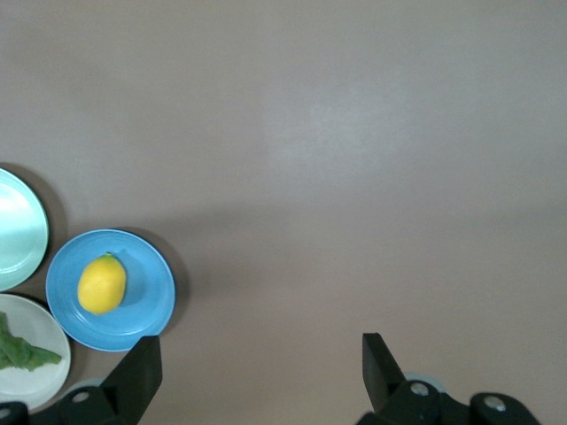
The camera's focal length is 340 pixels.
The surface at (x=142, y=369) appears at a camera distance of 12.8 cm.
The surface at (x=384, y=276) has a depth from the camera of 55.7 cm.
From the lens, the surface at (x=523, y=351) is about 57.8 cm away.
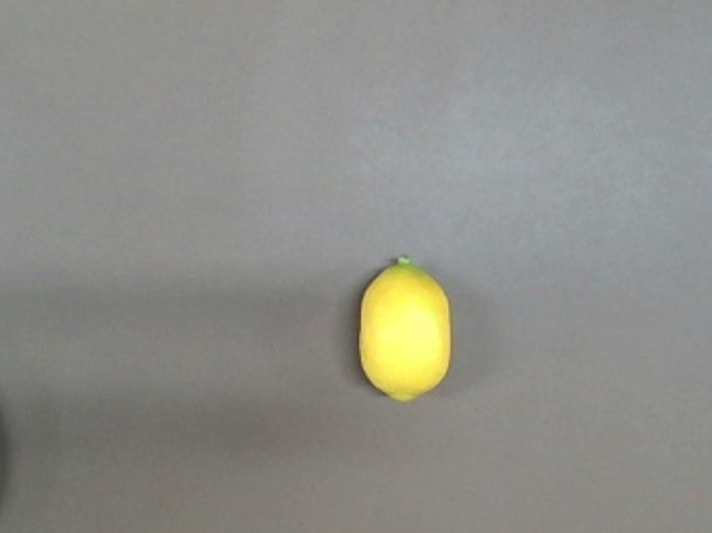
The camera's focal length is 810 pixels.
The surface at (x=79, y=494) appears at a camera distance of 56.8 cm.
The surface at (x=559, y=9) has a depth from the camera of 53.6 cm.
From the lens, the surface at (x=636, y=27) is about 53.4 cm away.
